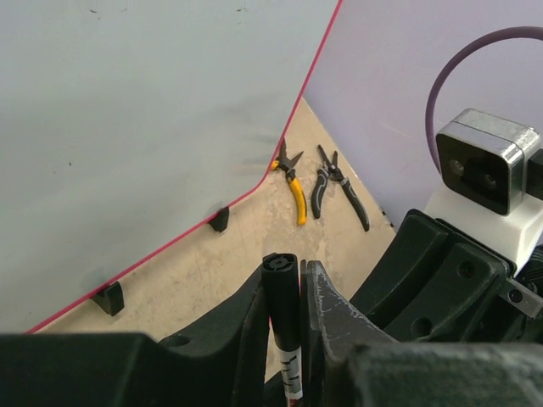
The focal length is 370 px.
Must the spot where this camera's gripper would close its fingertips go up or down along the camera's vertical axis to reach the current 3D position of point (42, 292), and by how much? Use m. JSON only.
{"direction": "down", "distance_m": 0.036}

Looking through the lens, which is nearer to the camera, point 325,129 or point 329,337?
point 329,337

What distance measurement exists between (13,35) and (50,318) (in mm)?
218

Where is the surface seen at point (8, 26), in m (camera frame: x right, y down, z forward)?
(-0.097, -0.066, 0.146)

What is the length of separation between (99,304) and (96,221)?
103 mm

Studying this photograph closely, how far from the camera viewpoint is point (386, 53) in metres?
0.65

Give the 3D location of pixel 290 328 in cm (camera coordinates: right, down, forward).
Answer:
(0.7, 4.5, 13.0)

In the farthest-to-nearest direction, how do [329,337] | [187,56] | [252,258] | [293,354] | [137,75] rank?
[252,258]
[187,56]
[137,75]
[293,354]
[329,337]

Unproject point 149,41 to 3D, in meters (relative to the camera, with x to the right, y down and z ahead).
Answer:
(-0.063, -0.085, 0.200)

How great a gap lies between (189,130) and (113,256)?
121 mm

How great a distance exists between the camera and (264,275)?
119mm

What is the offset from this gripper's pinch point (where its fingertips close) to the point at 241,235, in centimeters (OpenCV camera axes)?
(-4.5, 1.4, 31.7)

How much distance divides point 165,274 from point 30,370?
0.36 m

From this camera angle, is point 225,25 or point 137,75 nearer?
point 137,75

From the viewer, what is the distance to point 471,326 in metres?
0.16

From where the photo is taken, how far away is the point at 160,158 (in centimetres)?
27.6

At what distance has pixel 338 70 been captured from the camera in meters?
0.71

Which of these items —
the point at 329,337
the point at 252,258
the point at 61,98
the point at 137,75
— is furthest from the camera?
the point at 252,258

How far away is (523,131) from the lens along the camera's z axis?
15.0cm

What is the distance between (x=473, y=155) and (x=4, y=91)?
202 millimetres

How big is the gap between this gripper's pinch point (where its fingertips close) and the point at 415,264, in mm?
68

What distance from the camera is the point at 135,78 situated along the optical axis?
208mm

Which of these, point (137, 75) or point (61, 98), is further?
point (137, 75)

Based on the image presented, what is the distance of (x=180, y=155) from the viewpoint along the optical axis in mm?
295

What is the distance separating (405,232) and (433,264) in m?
0.02

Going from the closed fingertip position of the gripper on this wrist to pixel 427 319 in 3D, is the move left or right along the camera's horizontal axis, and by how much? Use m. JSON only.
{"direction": "right", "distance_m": 0.064}

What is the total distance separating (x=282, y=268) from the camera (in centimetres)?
12.3
